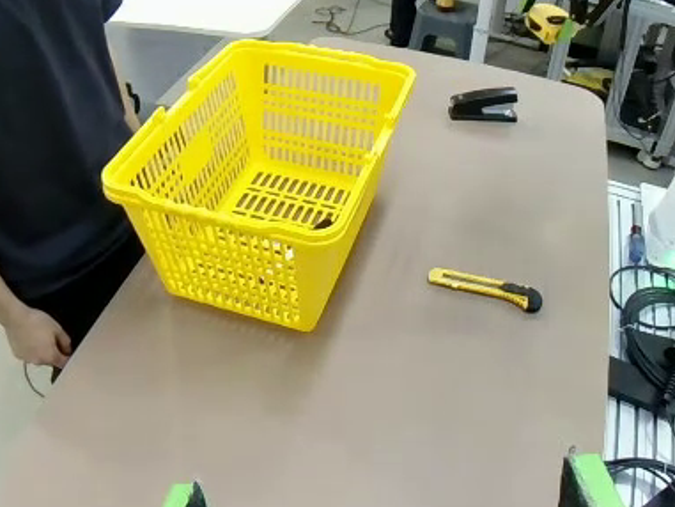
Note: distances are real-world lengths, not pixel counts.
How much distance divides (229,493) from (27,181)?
47.7cm

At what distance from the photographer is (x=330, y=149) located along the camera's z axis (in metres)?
0.886

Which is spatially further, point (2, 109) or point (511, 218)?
point (511, 218)

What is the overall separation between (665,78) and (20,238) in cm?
267.6

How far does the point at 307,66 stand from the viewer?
2.680ft

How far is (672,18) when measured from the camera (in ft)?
6.693

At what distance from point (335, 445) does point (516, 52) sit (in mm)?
2924

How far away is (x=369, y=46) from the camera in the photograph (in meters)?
1.248

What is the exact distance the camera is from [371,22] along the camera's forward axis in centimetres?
344.8

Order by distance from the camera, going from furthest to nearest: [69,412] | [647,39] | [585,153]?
[647,39] → [585,153] → [69,412]

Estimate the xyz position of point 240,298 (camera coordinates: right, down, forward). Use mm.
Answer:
(-108, 50, 704)

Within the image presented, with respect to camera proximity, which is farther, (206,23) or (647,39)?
(647,39)

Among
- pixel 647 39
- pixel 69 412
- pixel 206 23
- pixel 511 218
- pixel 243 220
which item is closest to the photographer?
pixel 243 220

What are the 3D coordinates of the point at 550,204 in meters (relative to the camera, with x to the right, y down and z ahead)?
(0.314, -0.074, 0.914)

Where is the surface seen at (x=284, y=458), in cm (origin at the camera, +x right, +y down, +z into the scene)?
(-5.3, 20.3, 61.4)

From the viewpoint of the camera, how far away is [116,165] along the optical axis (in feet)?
2.064

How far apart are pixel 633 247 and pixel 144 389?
85.0 cm

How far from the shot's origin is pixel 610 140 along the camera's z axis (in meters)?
2.487

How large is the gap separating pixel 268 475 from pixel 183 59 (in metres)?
2.776

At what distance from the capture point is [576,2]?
639 millimetres

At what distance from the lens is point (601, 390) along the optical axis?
68.1 cm

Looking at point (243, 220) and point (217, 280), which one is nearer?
point (243, 220)

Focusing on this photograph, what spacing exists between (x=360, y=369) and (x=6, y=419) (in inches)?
53.70
